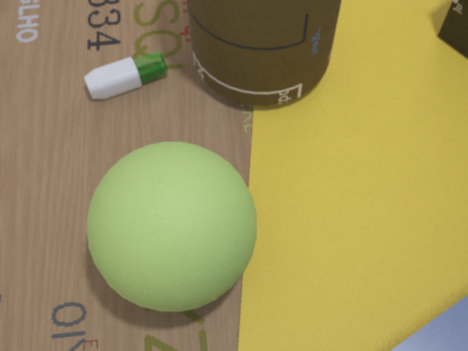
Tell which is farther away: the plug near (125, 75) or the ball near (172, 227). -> the plug
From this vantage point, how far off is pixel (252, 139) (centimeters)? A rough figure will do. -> 28 centimeters
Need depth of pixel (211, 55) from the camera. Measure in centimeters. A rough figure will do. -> 27 centimeters
